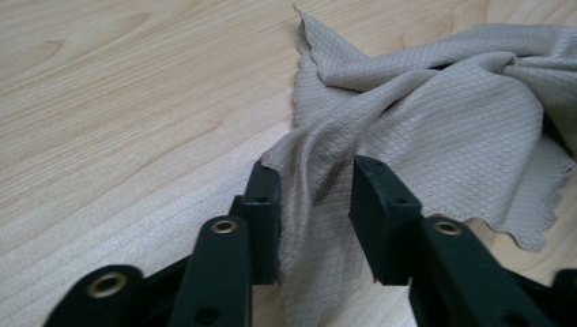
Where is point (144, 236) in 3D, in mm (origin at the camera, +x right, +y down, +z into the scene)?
(-58, 30, 119)

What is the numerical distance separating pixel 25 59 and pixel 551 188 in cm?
28.2

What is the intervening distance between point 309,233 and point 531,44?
0.166m

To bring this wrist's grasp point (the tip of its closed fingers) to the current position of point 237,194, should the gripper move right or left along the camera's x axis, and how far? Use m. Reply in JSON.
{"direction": "left", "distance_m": 0.033}

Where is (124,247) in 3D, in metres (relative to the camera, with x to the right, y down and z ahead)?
(-0.065, 0.033, 0.116)

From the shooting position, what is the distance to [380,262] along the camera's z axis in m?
0.076

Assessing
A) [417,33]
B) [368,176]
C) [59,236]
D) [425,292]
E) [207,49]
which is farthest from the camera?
[417,33]

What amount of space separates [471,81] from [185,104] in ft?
0.442

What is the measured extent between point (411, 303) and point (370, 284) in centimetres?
4.8

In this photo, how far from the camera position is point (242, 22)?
18.5cm

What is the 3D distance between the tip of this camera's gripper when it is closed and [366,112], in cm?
3.5

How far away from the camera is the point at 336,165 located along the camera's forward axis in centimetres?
11.8

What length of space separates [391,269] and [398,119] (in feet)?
0.225

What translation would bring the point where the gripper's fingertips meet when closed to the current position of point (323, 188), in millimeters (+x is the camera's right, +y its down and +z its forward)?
(3, 3, 2)

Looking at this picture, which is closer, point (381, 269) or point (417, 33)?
point (381, 269)

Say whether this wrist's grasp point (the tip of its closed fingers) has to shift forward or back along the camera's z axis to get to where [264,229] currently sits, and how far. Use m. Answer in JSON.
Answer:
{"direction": "back", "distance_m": 0.035}

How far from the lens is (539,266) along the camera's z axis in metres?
0.128

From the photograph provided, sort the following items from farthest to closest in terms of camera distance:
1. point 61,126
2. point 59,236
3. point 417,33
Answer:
point 417,33, point 61,126, point 59,236

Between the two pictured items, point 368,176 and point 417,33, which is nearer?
point 368,176

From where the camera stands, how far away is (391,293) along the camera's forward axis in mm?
117

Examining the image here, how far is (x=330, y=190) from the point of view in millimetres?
116

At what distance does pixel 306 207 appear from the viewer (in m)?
0.103

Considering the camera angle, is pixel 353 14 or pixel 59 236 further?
pixel 353 14

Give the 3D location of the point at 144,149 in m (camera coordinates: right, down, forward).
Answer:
(-0.067, -0.007, 0.137)

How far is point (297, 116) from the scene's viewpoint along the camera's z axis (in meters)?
0.154

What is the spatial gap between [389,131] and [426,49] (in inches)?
2.63

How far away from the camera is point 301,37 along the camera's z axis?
0.183 meters
